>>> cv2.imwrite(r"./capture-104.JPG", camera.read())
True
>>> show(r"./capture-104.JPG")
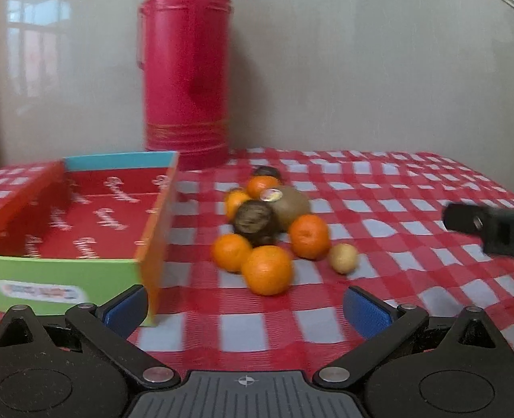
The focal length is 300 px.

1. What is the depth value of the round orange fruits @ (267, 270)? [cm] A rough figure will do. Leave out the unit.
21
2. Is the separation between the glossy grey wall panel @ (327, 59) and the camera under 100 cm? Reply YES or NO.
YES
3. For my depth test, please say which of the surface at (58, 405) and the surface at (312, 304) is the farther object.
surface at (312, 304)
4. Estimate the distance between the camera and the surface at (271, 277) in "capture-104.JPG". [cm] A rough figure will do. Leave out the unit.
21
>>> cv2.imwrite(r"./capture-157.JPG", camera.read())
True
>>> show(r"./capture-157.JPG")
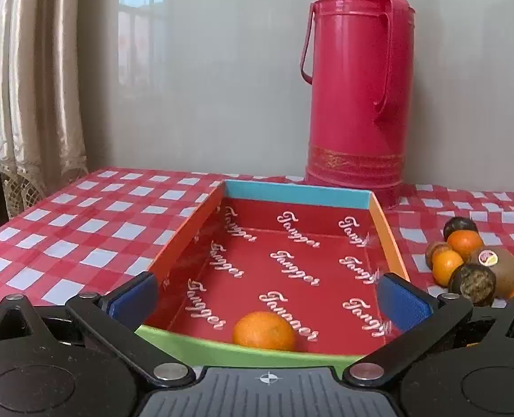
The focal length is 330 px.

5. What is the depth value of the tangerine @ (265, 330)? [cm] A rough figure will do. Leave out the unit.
19
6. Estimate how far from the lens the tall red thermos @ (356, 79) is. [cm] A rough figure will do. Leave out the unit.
38
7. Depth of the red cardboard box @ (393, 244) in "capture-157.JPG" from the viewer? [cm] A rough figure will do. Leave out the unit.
24
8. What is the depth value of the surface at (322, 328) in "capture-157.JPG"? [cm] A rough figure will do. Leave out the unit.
24
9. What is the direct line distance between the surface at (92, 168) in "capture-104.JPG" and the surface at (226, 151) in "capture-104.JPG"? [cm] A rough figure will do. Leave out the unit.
23
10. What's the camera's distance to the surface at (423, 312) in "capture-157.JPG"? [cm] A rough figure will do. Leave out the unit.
10
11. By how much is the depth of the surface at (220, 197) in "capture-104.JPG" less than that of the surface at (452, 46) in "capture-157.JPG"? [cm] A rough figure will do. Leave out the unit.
8
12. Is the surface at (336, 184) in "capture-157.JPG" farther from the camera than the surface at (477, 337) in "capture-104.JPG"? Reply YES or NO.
YES
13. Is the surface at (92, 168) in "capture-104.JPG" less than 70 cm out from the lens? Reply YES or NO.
YES
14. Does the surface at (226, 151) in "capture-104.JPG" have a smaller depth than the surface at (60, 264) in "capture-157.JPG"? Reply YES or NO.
NO
